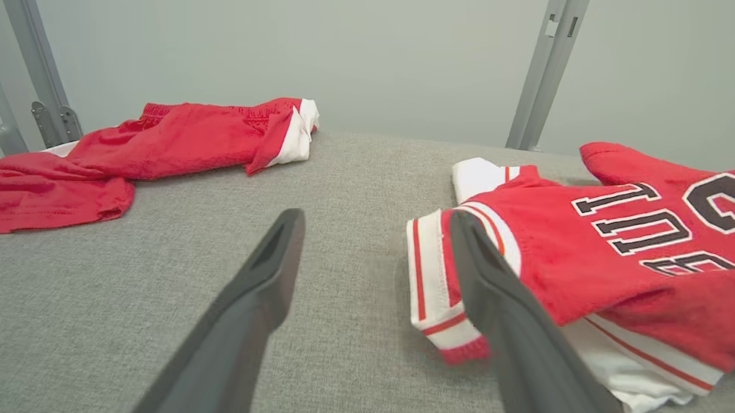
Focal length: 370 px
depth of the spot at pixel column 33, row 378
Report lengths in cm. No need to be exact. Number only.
18
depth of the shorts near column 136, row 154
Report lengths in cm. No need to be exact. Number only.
31
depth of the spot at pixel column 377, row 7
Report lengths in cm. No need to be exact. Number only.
64
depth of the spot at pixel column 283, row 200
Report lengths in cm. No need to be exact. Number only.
31
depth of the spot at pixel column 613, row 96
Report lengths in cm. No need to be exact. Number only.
71
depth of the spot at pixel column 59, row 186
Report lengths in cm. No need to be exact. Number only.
29
